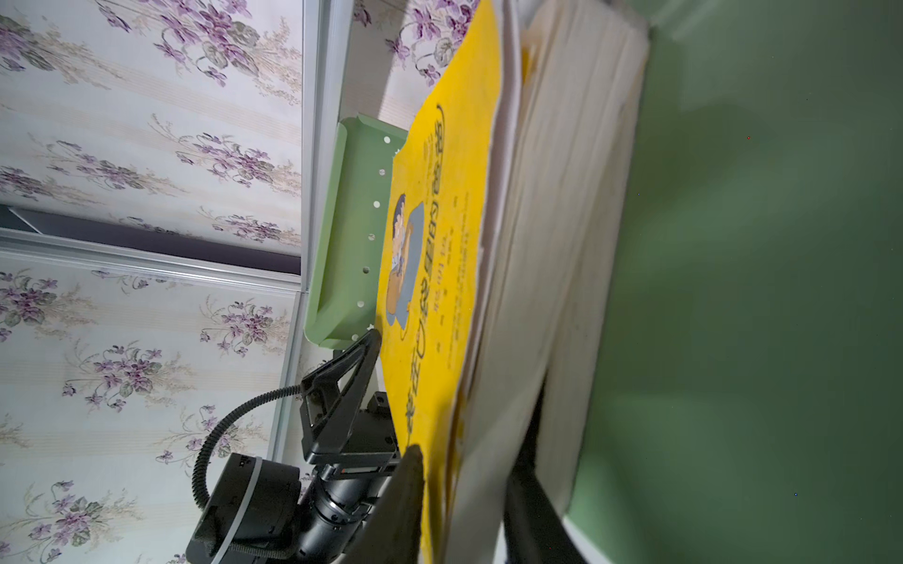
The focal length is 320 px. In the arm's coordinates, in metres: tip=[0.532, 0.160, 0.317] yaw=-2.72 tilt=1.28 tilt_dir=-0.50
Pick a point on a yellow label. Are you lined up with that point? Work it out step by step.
Yellow label: pixel (421, 388)
Going straight down, the gripper lands at: (456, 460)
Error right in the image ≈ -0.011 m
Error up in the image ≈ 0.020 m
Image right, in the arm's axes = (cos(yaw), sin(yaw)) = (cos(-2.72), sin(-2.72)) = (-0.912, -0.409)
Image up, in the arm's axes = (-sin(yaw), cos(yaw)) = (0.409, -0.912)
Move = error right * image right + error up * image up = -0.011 * (-0.912, -0.409) + 0.020 * (0.409, -0.912) = (0.018, -0.014) m
Goal = tip + move = (0.532, 0.160) + (0.018, -0.014) = (0.550, 0.146) m
Length of the move = sqrt(0.018^2 + (-0.014)^2) = 0.023 m
Lined up (within 0.02 m)? 0.023 >= 0.02, so no
